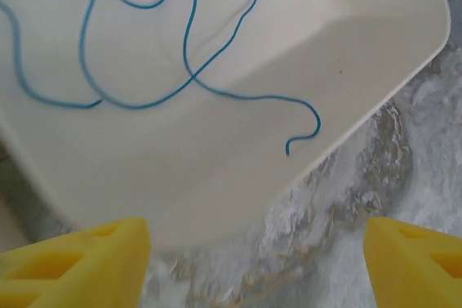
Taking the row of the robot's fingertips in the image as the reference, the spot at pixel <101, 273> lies below it.
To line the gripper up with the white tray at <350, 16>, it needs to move 7.9 centimetres to the right.
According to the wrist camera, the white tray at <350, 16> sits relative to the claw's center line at 3.1 centimetres up.
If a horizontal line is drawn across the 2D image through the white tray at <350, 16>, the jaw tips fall below it.
